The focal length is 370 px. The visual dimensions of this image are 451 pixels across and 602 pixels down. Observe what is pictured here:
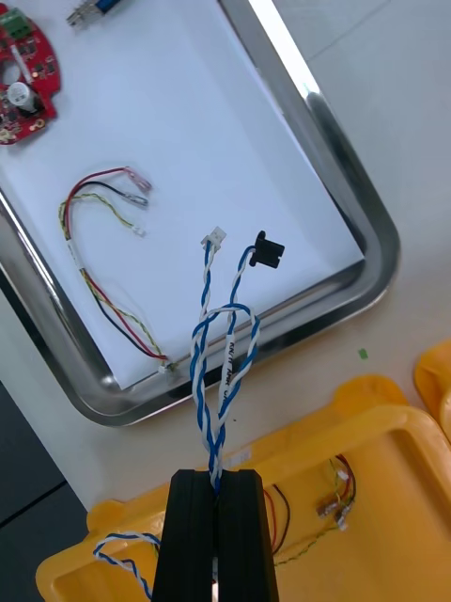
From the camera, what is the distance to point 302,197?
25.1cm

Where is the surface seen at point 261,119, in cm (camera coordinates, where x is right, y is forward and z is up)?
(3.0, 24.8, 12.1)

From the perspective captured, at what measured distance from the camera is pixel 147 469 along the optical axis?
0.322 m

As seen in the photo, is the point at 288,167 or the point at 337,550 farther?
the point at 337,550

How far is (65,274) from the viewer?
29.5cm

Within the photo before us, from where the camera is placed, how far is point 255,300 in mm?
270

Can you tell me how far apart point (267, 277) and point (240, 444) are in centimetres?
13.8

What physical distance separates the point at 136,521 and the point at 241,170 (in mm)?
250

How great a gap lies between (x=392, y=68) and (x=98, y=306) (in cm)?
26.3

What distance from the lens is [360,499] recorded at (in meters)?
0.284

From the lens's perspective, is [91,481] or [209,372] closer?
[209,372]

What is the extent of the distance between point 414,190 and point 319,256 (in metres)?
0.074

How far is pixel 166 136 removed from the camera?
260mm

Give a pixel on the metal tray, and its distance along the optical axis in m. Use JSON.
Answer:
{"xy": [362, 222], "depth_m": 0.232}

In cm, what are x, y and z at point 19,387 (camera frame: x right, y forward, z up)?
(-17.8, 33.1, -7.8)

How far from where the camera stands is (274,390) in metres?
0.286

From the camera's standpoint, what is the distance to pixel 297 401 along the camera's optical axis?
284 mm
